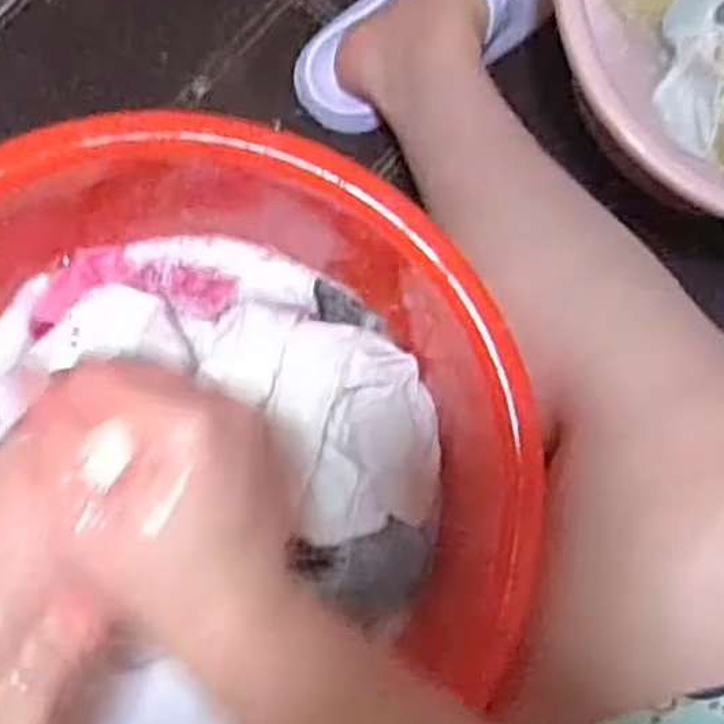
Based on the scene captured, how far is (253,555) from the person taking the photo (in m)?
0.327

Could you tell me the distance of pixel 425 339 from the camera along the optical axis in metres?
0.558

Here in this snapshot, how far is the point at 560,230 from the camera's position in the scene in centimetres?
54.6

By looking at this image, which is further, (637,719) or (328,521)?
(328,521)

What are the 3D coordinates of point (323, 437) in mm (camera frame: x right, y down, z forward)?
(-22, 43, 539)

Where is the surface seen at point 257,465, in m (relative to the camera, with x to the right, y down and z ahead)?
(-0.037, 0.037, 0.338)

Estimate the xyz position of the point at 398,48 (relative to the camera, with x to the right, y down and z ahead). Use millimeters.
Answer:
(27, -225, 689)

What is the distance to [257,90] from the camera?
0.774 m

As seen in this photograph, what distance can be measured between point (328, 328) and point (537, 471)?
160mm

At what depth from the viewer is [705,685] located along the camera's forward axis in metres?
0.389

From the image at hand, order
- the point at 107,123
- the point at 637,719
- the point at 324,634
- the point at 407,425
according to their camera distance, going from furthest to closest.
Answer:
the point at 407,425
the point at 107,123
the point at 637,719
the point at 324,634

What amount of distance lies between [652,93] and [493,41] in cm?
13.4

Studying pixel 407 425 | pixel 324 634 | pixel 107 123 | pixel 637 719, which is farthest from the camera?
pixel 407 425

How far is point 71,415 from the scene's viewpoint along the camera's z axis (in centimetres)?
31.9

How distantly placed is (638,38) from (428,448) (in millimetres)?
418

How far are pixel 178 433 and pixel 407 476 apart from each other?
0.814ft

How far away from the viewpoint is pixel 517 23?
748 mm

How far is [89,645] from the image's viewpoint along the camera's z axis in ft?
1.089

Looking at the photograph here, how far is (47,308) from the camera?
0.546 m

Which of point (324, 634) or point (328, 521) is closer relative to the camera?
point (324, 634)

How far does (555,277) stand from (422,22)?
0.862 feet

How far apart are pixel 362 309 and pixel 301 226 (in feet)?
0.203

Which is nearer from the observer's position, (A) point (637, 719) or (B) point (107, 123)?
(A) point (637, 719)
